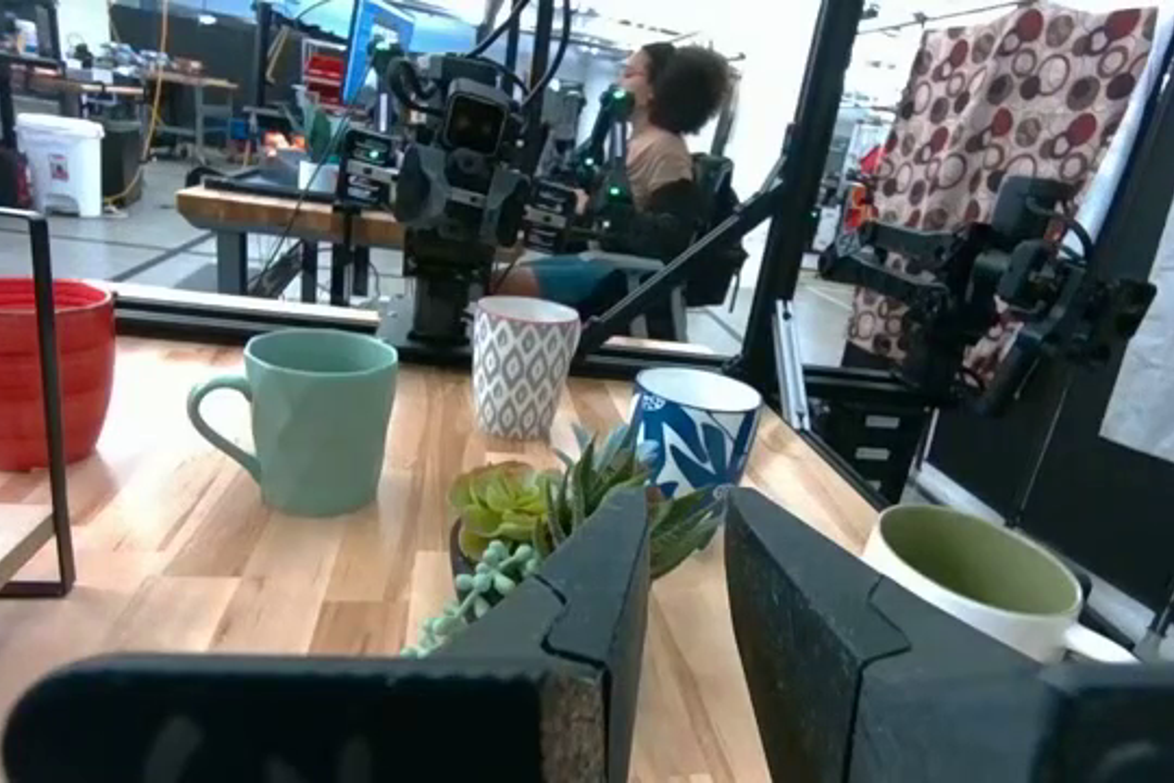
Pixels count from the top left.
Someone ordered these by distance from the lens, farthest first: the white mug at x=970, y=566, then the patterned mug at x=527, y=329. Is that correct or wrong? wrong
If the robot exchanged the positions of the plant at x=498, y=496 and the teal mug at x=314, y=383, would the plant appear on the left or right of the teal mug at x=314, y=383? left
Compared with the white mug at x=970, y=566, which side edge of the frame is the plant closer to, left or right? left
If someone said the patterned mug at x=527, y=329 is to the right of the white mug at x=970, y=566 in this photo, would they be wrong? yes
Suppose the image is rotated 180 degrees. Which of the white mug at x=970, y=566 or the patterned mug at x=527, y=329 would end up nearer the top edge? the white mug
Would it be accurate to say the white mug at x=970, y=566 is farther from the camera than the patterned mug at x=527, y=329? no
